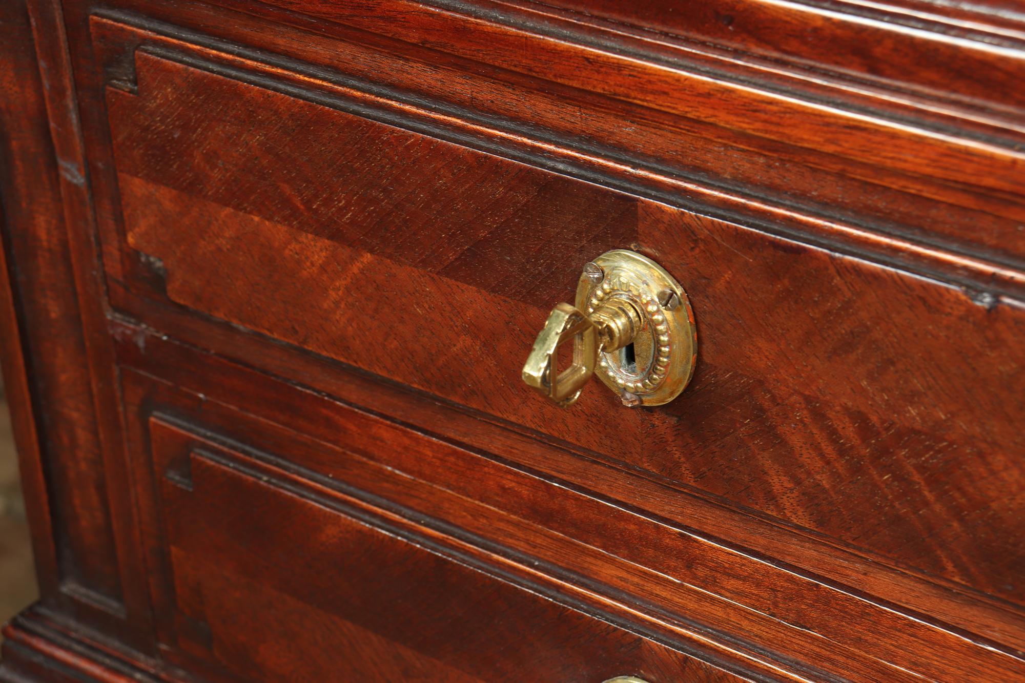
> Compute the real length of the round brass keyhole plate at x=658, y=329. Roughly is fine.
4 centimetres
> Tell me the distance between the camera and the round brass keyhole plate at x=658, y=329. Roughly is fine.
48 centimetres
